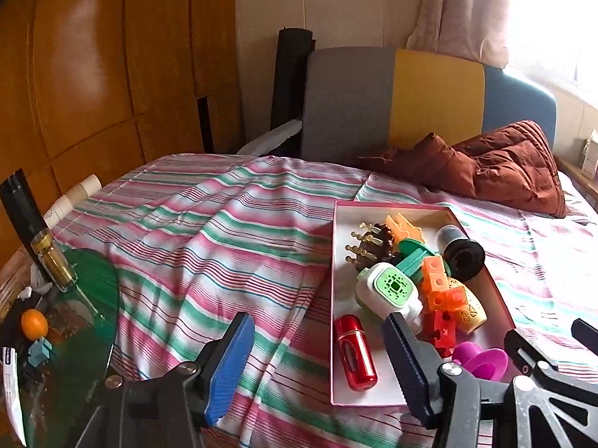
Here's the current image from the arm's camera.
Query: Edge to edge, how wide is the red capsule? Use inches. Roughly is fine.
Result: ~1 inch
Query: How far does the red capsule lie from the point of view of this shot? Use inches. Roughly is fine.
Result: ~8 inches
